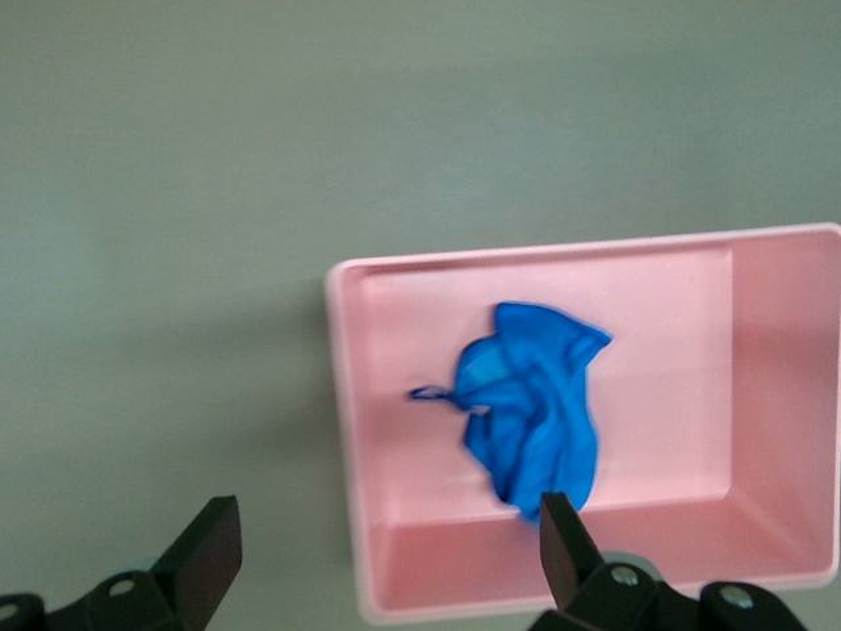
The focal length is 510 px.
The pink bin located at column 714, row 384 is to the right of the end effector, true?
Yes
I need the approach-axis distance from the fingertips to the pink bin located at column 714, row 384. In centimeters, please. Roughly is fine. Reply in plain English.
The approach-axis offset between the TCP and the pink bin located at column 714, row 384 is 26 cm.
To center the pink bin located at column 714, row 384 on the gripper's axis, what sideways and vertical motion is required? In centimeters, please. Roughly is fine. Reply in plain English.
To center the pink bin located at column 714, row 384 on the tool axis, the gripper moves 26 cm right and 3 cm down.
